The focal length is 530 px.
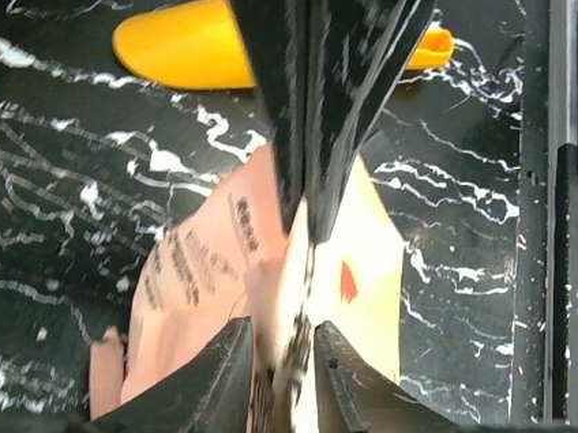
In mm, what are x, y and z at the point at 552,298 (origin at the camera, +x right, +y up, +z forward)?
(197, -61, 390)

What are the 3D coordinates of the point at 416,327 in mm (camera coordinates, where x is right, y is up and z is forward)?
(82, -72, 339)

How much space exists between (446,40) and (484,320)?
0.201m

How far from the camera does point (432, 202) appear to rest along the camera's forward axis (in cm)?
37.7

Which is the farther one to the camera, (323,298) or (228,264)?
(228,264)

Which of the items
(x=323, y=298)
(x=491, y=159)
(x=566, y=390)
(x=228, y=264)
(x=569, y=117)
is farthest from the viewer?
(x=569, y=117)

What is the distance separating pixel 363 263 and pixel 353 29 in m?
0.110

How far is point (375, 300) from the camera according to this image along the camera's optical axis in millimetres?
222

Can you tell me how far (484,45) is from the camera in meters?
0.449

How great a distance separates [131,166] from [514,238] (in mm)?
271

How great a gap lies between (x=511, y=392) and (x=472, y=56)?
0.264 metres

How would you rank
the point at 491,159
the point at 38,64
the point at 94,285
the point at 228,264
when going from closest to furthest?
the point at 228,264 < the point at 94,285 < the point at 38,64 < the point at 491,159

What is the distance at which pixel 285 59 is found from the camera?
12.3 centimetres

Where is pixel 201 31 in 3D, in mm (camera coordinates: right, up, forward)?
(-54, 112, 336)

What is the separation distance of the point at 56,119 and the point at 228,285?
0.619ft

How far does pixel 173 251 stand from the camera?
0.701ft

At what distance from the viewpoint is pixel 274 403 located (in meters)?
0.132

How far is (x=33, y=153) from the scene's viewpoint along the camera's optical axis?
0.306m

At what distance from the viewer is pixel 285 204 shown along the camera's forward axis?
152mm

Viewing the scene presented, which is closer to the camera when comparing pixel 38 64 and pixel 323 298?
pixel 323 298

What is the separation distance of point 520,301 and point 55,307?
31.0cm

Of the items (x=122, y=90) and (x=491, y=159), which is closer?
(x=122, y=90)

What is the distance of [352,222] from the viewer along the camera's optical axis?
19.4 cm
